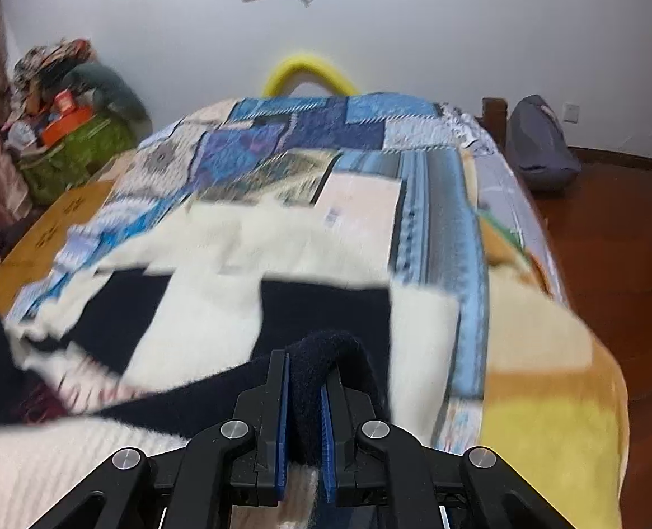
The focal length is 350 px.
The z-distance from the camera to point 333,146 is 23.2 in.
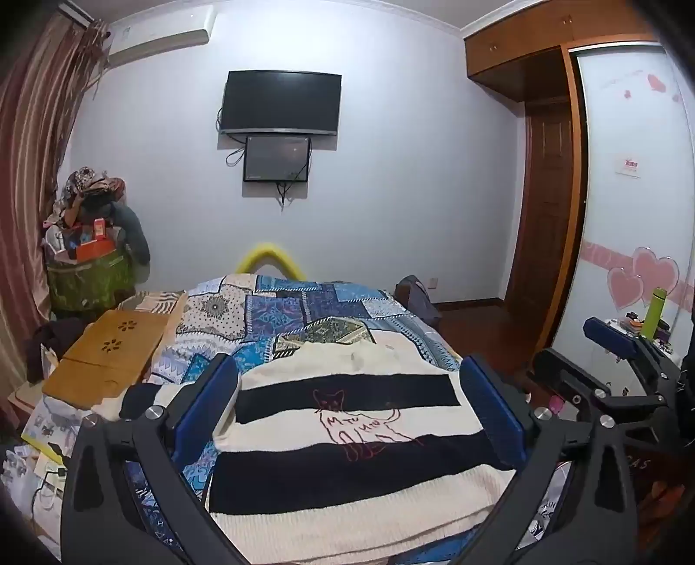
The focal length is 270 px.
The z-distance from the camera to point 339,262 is 71.8 in.
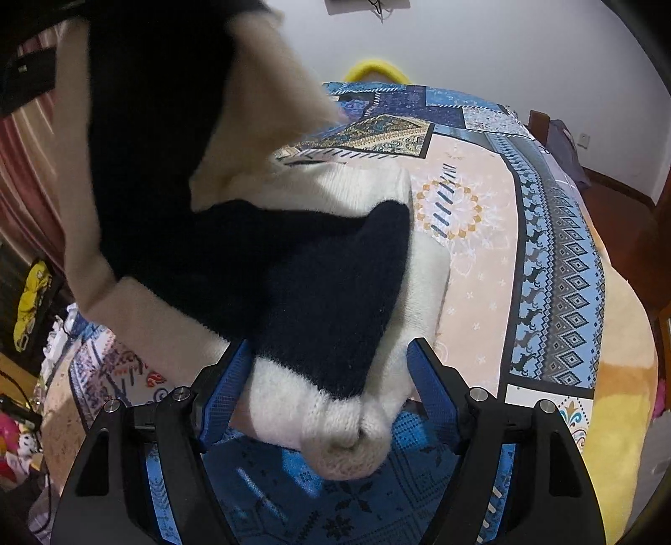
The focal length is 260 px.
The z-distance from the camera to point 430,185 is 7.4 in.
